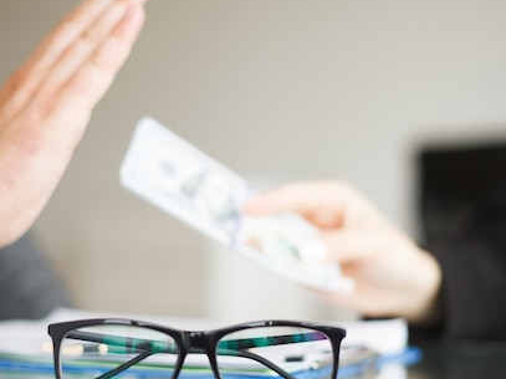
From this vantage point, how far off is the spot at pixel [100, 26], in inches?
22.7in

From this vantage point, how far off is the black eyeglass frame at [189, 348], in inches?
18.3in

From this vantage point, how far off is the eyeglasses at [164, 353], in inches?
18.5in

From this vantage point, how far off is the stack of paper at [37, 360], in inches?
21.3in

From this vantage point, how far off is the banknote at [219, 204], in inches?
25.2in

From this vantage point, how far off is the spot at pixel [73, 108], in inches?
21.1in

